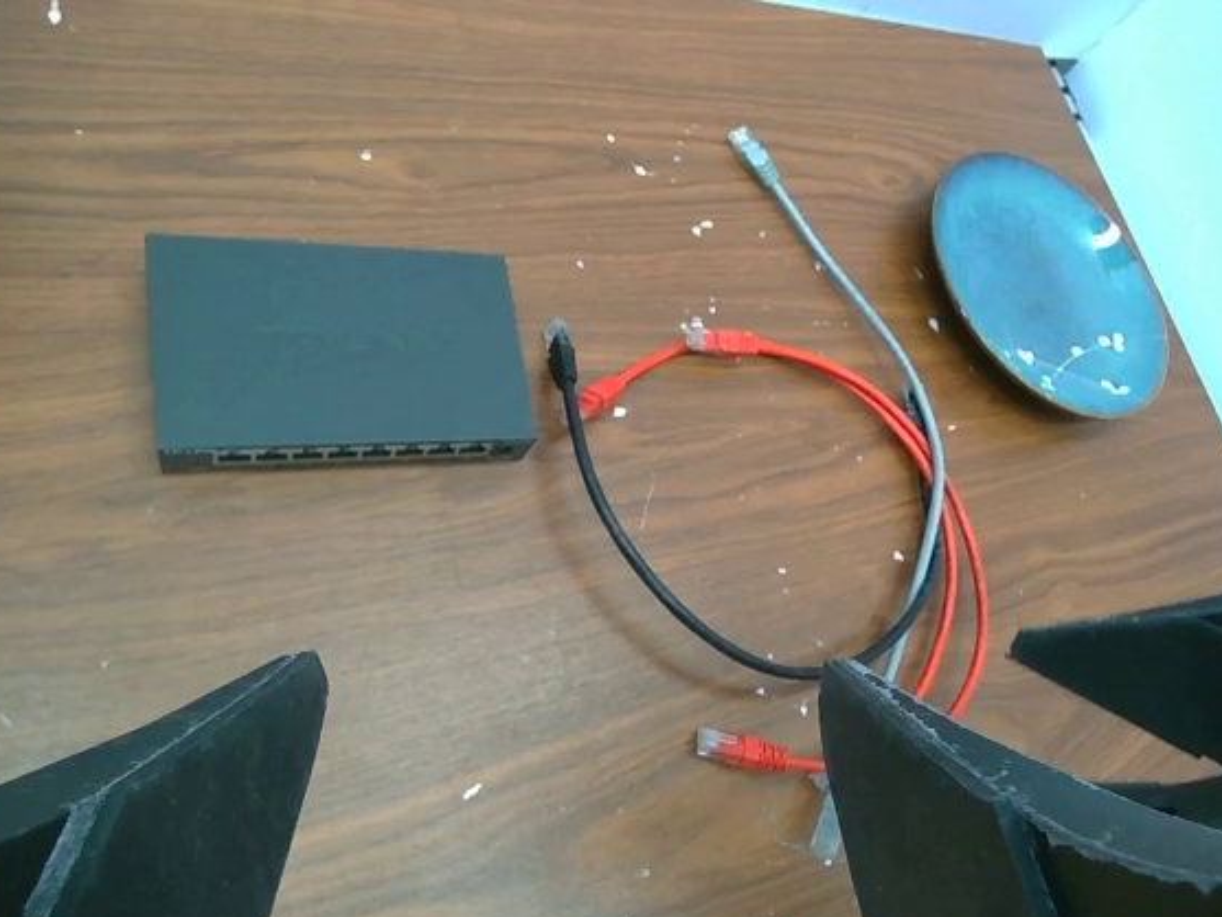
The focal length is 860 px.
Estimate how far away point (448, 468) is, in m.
0.401
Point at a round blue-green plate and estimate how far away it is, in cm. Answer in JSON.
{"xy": [1043, 273], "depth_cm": 62.0}
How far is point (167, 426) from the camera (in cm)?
33.4
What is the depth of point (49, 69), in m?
0.389
